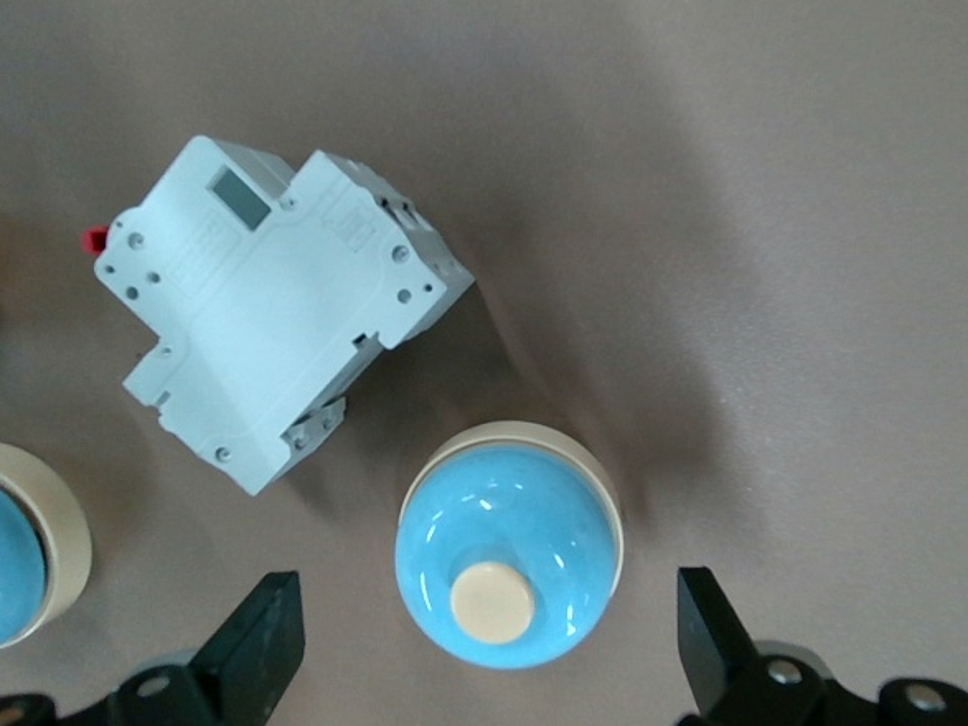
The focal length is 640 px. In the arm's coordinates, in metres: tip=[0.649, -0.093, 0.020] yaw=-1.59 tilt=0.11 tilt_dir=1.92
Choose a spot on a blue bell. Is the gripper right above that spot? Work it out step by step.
Blue bell: pixel (507, 546)
Where the gripper would land: (489, 579)
Offset right in the picture ~ 0.007 m
Offset up in the picture ~ 0.015 m
Picture right, in the arm's axes = (cos(yaw), sin(yaw)) = (cos(-1.59), sin(-1.59)) = (-0.019, -1.000)
Picture up, in the arm's axes = (-sin(yaw), cos(yaw)) = (1.000, -0.019)
Move = offset right * picture right + offset up * picture up = 0.007 * (-0.019, -1.000) + 0.015 * (1.000, -0.019) = (0.015, -0.007) m
Goal = tip + move = (0.649, -0.093) + (0.015, -0.007) = (0.664, -0.100) m
Distance to move = sqrt(0.015**2 + (-0.007)**2) = 0.017 m
Lined up (within 0.02 m)? 0.017 < 0.02, so yes
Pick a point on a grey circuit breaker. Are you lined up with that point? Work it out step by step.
Grey circuit breaker: pixel (274, 320)
Where the gripper would land: (489, 579)
Offset right in the picture ~ -0.047 m
Offset up in the picture ~ 0.069 m
Picture right, in the arm's axes = (cos(yaw), sin(yaw)) = (cos(-1.59), sin(-1.59)) = (-0.019, -1.000)
Picture up, in the arm's axes = (-sin(yaw), cos(yaw)) = (1.000, -0.019)
Move = offset right * picture right + offset up * picture up = -0.047 * (-0.019, -1.000) + 0.069 * (1.000, -0.019) = (0.070, 0.046) m
Goal = tip + move = (0.649, -0.093) + (0.070, 0.046) = (0.719, -0.047) m
Distance to move = sqrt(0.070**2 + 0.046**2) = 0.084 m
Lined up (within 0.02 m)? 0.084 >= 0.02, so no
